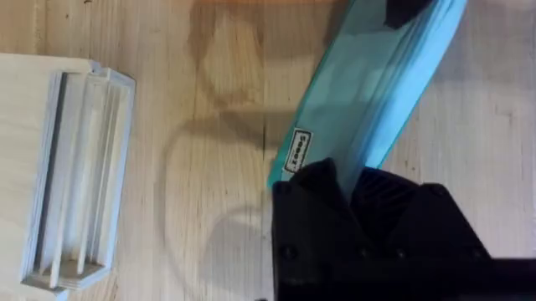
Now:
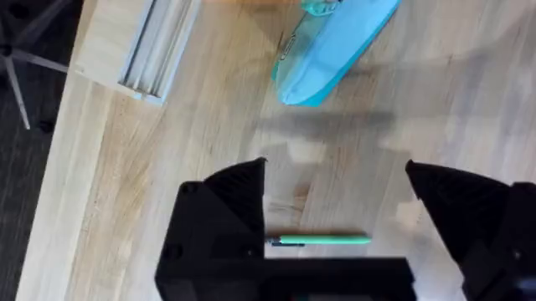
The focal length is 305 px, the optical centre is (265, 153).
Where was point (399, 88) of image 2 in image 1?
[453, 172]
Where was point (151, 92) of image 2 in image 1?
[86, 260]
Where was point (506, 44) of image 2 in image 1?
out of view
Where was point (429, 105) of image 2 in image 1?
[501, 188]
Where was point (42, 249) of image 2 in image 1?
out of view
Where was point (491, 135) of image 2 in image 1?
out of view
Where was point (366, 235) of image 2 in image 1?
out of view
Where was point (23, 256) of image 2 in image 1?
out of view
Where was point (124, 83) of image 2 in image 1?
[35, 272]
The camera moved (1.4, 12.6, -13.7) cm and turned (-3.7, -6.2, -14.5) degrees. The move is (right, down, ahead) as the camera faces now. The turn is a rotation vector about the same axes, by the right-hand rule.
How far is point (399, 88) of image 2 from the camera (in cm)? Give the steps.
Match in image 1: (453, 172)
Lens distortion: small
With the camera's turn undone = (453, 172) rotated by (3.7, 6.2, 14.5) degrees = (491, 207)
Disparity in y = 207 - 88 = 119 px
Pixels from centre = 207 - 153 = 54 px
Depth = (focal length × move down - pixels from centre × move ahead) / disparity = (305 × 12.6 - 54 × (-13.7)) / 119 = (3843 - (-739.8)) / 119 = 4582.8 / 119 = 38.5 cm
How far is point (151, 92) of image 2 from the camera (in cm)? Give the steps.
Match in image 1: (86, 260)
Lens distortion: small
With the camera's turn undone = (86, 260) rotated by (3.7, 6.2, 14.5) degrees = (113, 193)
Disparity in y = 193 - 92 = 101 px
Pixels from centre = 193 - 153 = 40 px
Depth = (focal length × move down - pixels from centre × move ahead) / disparity = (305 × 12.6 - 40 × (-13.7)) / 101 = (3843 - (-548)) / 101 = 4391 / 101 = 43.5 cm
